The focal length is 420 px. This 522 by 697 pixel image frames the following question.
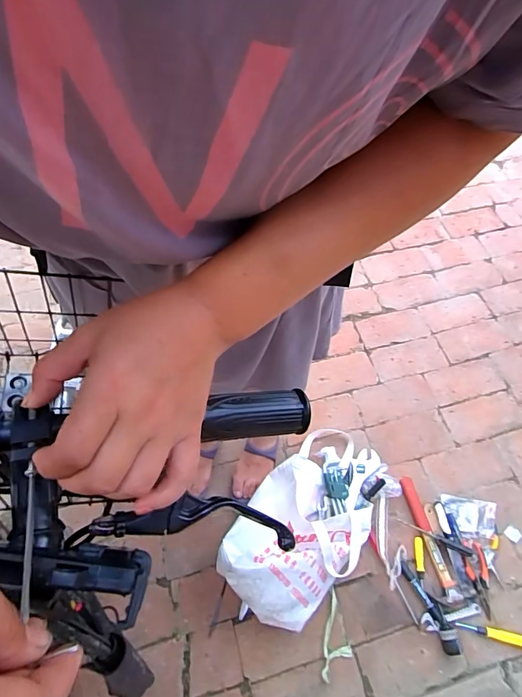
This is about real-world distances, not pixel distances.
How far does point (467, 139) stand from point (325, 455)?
1024 mm

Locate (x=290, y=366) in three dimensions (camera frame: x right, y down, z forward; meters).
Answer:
(0.043, 0.026, 0.605)

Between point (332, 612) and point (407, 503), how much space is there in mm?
334

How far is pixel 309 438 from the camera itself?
117.3 cm

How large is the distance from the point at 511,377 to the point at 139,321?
4.727ft

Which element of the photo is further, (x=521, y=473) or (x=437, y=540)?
(x=521, y=473)

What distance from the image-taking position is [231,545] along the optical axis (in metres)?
0.908

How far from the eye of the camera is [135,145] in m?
0.168

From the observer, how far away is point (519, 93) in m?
0.206

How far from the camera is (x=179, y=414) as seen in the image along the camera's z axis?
243 mm

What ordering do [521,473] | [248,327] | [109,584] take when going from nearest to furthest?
[109,584]
[248,327]
[521,473]

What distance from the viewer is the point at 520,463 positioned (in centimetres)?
122.1

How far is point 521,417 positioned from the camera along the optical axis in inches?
50.89

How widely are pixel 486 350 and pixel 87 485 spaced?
1.487m

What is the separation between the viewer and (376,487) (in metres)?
1.124

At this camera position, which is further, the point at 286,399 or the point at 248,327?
the point at 286,399

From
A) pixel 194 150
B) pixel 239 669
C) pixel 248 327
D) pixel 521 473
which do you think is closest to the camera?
pixel 194 150

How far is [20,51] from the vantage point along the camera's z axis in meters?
0.126

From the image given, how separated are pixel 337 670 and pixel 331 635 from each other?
6.7cm

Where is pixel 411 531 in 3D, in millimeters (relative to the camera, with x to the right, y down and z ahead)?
(393, 480, 1100)

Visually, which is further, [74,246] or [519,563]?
[519,563]

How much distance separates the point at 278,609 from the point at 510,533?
0.663m

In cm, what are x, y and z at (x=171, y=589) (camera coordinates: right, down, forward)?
(-22.1, 59.1, 103.1)
